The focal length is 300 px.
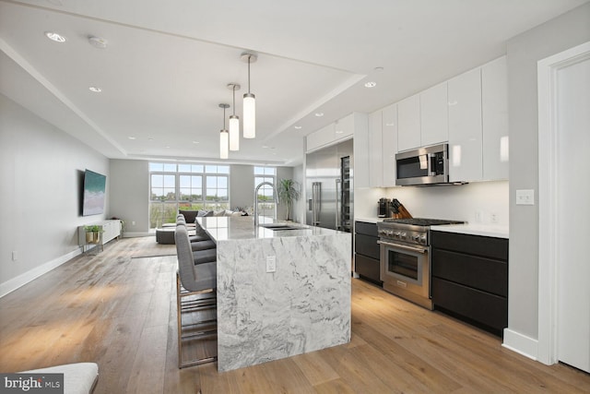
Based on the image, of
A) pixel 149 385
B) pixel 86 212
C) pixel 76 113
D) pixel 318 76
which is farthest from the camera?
pixel 86 212

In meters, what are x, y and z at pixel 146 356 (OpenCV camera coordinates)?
(-1.08, 1.16, 2.20)

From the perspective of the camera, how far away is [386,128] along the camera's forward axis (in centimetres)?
399

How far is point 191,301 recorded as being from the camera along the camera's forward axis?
3309 millimetres

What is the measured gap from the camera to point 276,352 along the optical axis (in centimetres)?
214

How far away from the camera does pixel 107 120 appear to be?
505 centimetres

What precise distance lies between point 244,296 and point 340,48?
2099 mm

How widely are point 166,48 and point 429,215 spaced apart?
339 cm

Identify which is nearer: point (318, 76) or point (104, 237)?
point (318, 76)

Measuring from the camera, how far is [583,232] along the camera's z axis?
6.53ft

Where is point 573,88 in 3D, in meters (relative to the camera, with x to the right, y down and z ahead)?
(1.88, -0.73, 2.04)

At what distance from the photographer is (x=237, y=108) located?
14.8ft

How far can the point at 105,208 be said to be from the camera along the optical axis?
866cm

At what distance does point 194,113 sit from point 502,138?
4065 mm

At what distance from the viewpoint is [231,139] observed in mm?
3580

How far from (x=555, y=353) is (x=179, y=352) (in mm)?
2575

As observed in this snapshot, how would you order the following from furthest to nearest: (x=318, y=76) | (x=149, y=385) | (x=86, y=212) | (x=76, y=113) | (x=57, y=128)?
(x=86, y=212), (x=57, y=128), (x=76, y=113), (x=318, y=76), (x=149, y=385)

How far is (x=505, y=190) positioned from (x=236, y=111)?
360cm

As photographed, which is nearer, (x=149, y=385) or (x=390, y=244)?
(x=149, y=385)

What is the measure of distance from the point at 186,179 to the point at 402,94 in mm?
8215

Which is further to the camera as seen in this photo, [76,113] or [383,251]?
[76,113]

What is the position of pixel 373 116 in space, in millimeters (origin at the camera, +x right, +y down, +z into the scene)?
(1104, -1124, 4246)

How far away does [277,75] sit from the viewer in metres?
3.28
